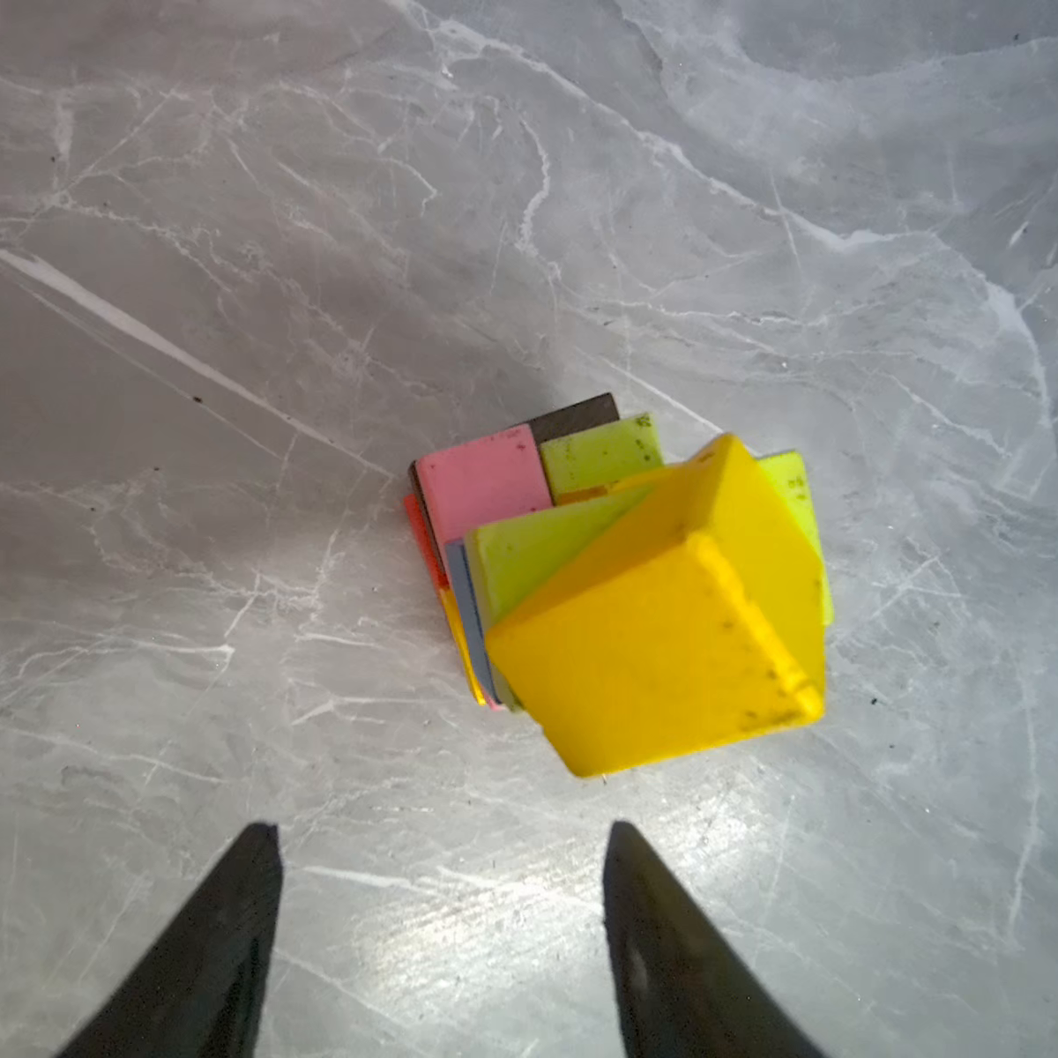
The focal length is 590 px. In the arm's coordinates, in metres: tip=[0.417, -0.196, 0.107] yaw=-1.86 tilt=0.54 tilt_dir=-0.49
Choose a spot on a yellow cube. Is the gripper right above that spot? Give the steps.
Yellow cube: at (659, 651)
Spot straight below the gripper: (401, 714)
Gap right in the image: about 0.030 m
Gap up in the image: about 0.032 m
Image right, in the arm's axes = (cos(yaw), sin(yaw)) = (cos(-1.86), sin(-1.86)) = (-0.285, -0.958)
Image up, in the arm's axes = (-sin(yaw), cos(yaw)) = (0.958, -0.285)
Move = gap right * image right + gap up * image up = 0.030 * (-0.285, -0.958) + 0.032 * (0.958, -0.285) = (0.022, -0.038) m
New position = tip + move = (0.417, -0.196) + (0.022, -0.038) = (0.439, -0.234) m
Length of the move = sqrt(0.022^2 + (-0.038)^2) = 0.044 m
Lined up (within 0.02 m)? 0.044 >= 0.02, so no
